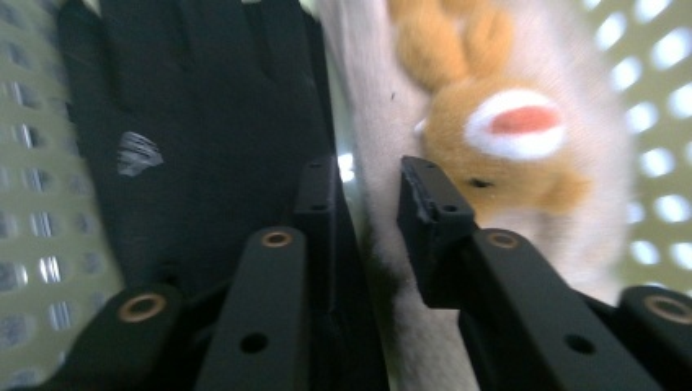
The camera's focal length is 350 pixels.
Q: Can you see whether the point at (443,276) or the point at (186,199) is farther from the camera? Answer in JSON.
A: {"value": "point at (186,199)"}
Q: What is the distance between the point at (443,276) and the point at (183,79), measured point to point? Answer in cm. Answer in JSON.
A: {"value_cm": 10.6}
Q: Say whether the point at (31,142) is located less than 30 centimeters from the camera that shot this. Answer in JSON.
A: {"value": true}
